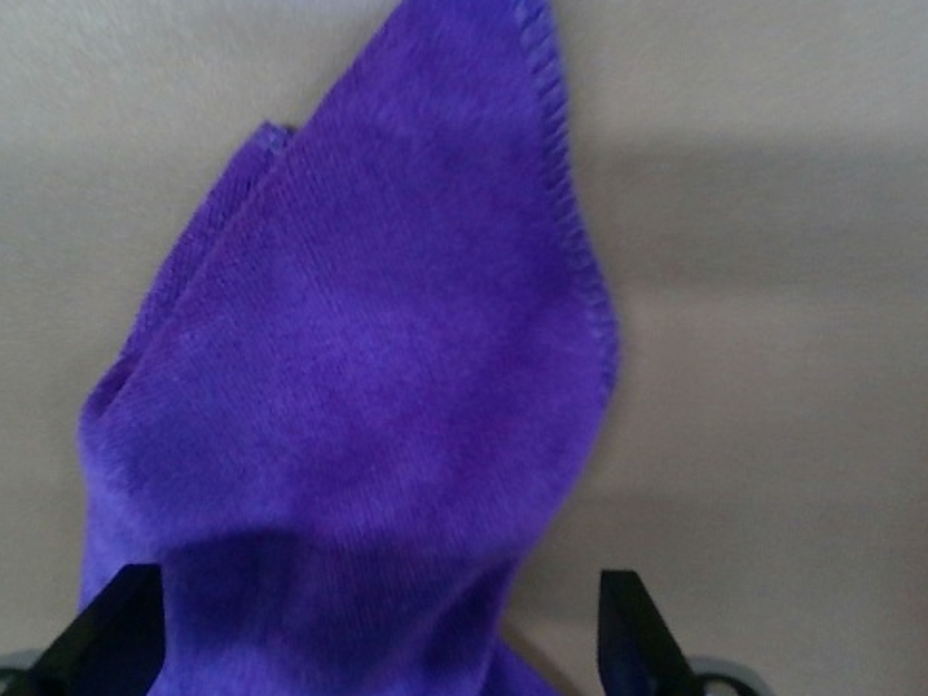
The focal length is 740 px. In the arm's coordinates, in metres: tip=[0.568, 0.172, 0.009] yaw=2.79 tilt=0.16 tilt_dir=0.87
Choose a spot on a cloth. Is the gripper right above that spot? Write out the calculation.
Cloth: pixel (375, 410)
Going straight down, the gripper lands at: (388, 583)
Offset right in the picture ≈ -0.002 m
Offset up in the picture ≈ 0.042 m
Picture right, in the arm's axes = (cos(yaw), sin(yaw)) = (cos(2.79), sin(2.79)) = (-0.939, 0.344)
Picture up, in the arm's axes = (-sin(yaw), cos(yaw)) = (-0.344, -0.939)
Move = offset right × picture right + offset up × picture up = -0.002 × (-0.939, 0.344) + 0.042 × (-0.344, -0.939) = (-0.013, -0.040) m
Goal = tip + move = (0.568, 0.172) + (-0.013, -0.040) = (0.555, 0.132) m
Distance to move = √((-0.013)² + (-0.040)²) = 0.042 m
Lined up (within 0.02 m)? 0.042 ≥ 0.02, so no
